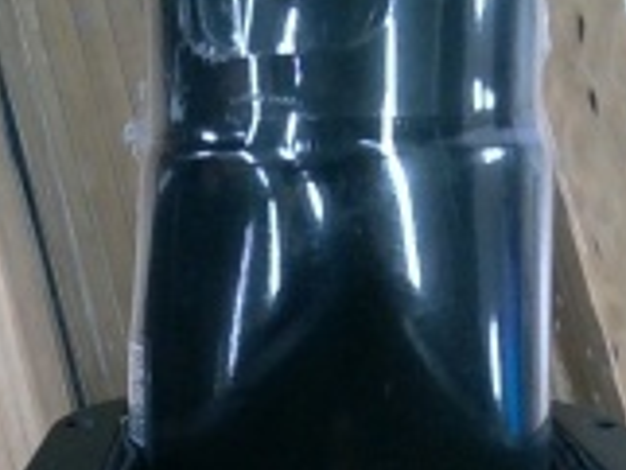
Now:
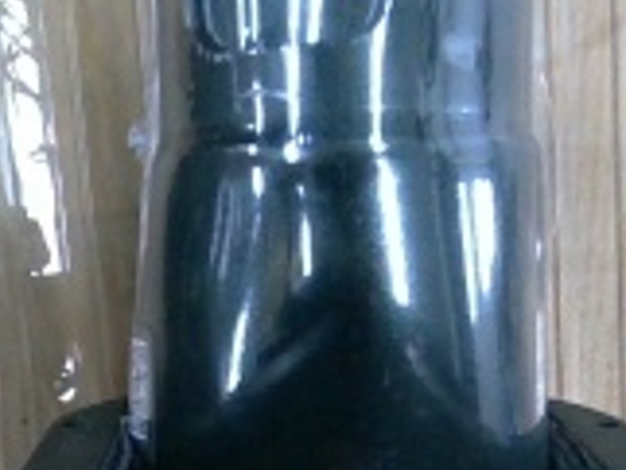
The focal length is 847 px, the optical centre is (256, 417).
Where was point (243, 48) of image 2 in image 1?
moved
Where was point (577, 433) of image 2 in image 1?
on the gripper
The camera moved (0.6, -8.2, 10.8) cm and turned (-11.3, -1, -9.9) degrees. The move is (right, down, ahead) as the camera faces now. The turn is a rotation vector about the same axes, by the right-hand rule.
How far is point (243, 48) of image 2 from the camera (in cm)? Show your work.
Match in image 1: it moved, so can't triangulate
Depth ≈ 7.9 cm
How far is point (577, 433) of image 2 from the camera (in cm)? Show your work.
Match in image 1: it moves with the camera, so can't triangulate
Depth ≈ 9.3 cm
